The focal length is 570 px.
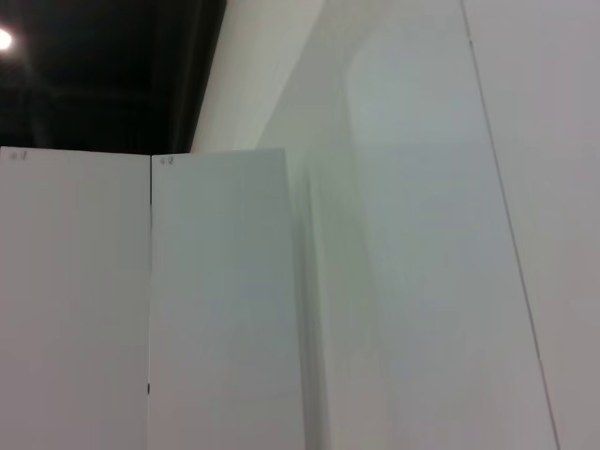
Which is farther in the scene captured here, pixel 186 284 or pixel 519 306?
pixel 186 284

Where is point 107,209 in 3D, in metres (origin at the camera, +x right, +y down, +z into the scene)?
(-0.396, -0.034, 1.137)

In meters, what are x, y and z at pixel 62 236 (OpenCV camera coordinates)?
(-0.472, 0.020, 1.106)

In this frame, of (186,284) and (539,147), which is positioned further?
(186,284)

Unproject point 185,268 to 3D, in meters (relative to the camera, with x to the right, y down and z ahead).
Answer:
(-0.240, 0.083, 1.124)

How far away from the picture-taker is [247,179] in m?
1.20

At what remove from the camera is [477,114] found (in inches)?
24.29

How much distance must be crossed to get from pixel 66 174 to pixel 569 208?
0.95m

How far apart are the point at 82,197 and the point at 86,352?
302 mm

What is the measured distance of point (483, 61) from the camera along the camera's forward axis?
606mm

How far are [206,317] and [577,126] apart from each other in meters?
0.78

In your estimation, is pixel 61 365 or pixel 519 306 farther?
pixel 61 365

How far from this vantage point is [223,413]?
1057mm

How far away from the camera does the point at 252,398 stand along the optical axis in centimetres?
107.0

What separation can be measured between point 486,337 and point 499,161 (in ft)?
0.61

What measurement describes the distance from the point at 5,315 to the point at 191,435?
405 millimetres

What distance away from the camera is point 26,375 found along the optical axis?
3.379ft

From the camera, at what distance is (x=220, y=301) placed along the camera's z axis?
1.11 meters

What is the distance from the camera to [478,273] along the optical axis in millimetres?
624

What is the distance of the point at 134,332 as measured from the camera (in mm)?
1083

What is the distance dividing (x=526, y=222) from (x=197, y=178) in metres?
0.77
